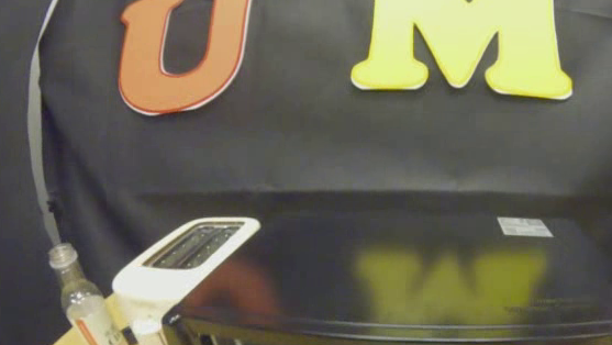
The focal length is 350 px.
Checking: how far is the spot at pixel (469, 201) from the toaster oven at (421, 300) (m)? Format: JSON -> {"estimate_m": 0.342}
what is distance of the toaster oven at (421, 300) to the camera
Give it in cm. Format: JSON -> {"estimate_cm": 18.3}
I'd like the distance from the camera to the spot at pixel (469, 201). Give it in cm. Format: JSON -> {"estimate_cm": 47.6}
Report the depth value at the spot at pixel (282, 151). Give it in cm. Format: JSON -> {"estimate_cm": 54.5}
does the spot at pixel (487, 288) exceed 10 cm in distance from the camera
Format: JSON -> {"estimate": true}
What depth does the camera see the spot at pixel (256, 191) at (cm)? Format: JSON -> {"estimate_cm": 55.8}
